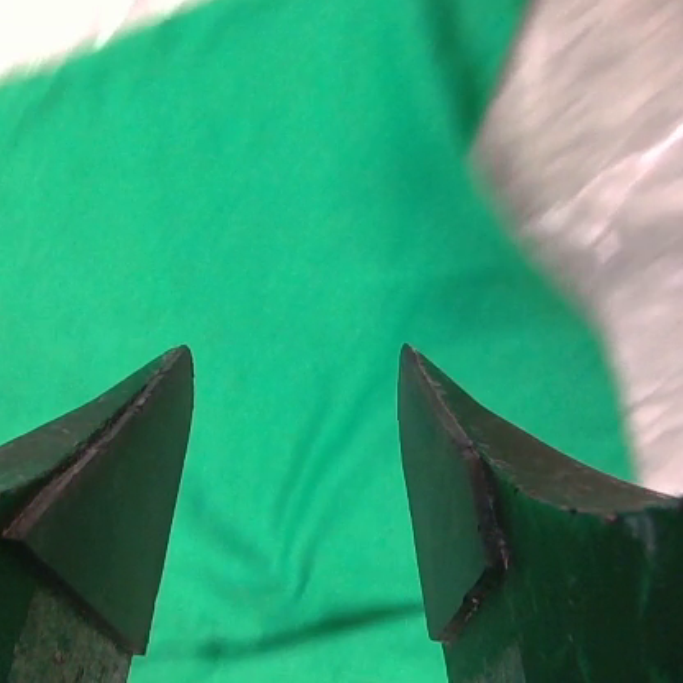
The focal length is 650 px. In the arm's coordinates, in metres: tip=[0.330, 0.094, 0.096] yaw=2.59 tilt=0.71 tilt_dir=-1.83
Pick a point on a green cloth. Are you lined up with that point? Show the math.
Green cloth: pixel (238, 183)
Going straight down, the gripper lands at: (360, 291)
Gap right in the image ≈ -0.045 m
Gap up in the image ≈ 0.038 m
Image right, in the arm's axes = (cos(yaw), sin(yaw)) = (cos(2.59), sin(2.59)) = (-0.852, 0.524)
Image up, in the arm's axes = (-sin(yaw), cos(yaw)) = (-0.524, -0.852)
Move = gap right * image right + gap up * image up = -0.045 * (-0.852, 0.524) + 0.038 * (-0.524, -0.852) = (0.018, -0.056) m
New position = tip + move = (0.330, 0.094) + (0.018, -0.056) = (0.348, 0.038) m
Length of the move = sqrt(0.018^2 + (-0.056)^2) = 0.059 m
Lined up (within 0.02 m)? 0.059 >= 0.02, so no
